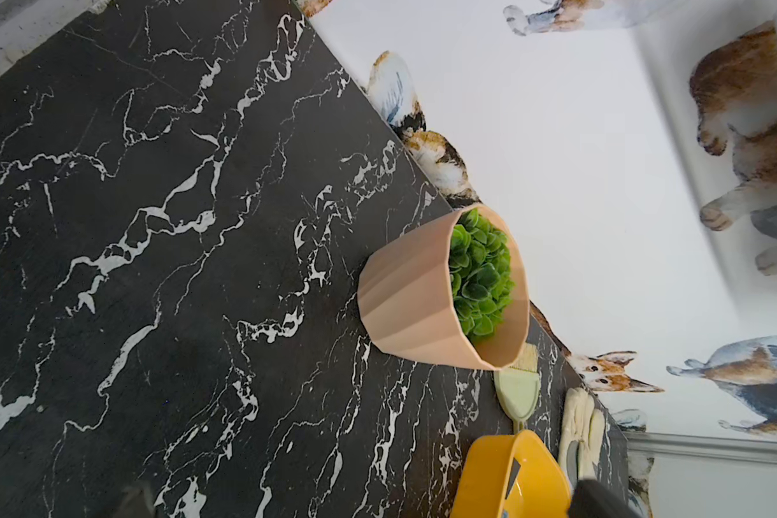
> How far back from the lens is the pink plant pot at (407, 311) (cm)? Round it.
36 cm
